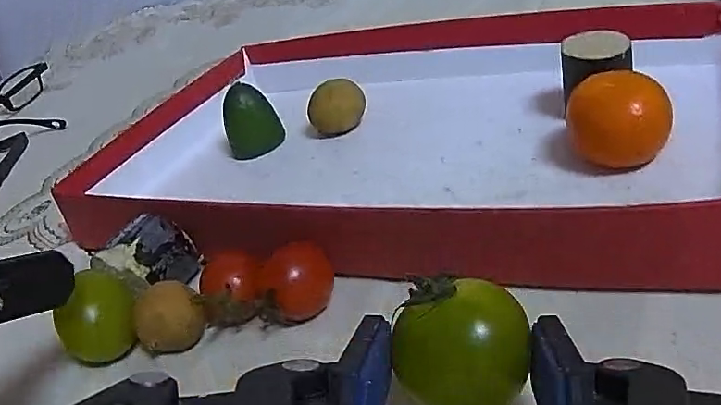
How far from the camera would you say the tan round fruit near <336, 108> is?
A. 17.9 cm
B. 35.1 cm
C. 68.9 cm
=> B. 35.1 cm
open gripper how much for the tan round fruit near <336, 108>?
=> 3.0 cm
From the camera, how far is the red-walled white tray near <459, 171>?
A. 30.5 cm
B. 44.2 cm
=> A. 30.5 cm
